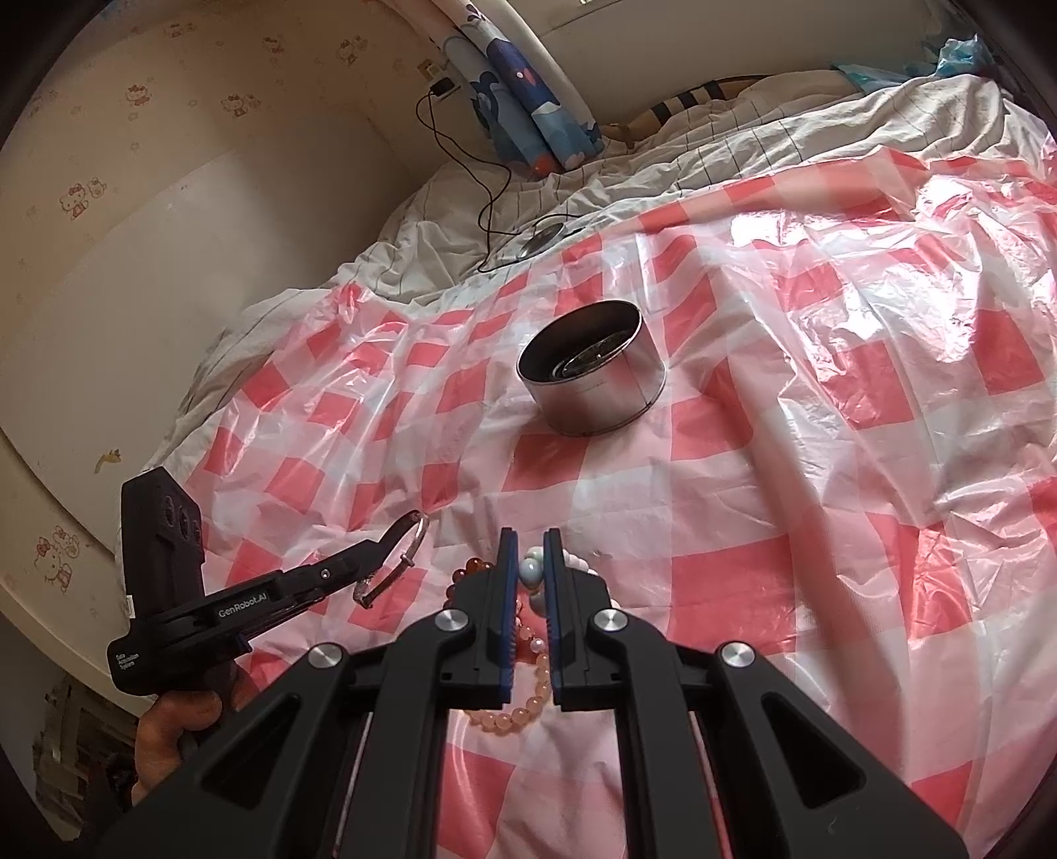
distance camera the round metal tin
Roughly is fine.
10 inches
Checking: how far is the red-and-white checked plastic sheet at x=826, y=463 from my camera right now? Roughly is fine.
5 inches
Please work out how wide the round metal tin is. Roughly is fine.
4 inches
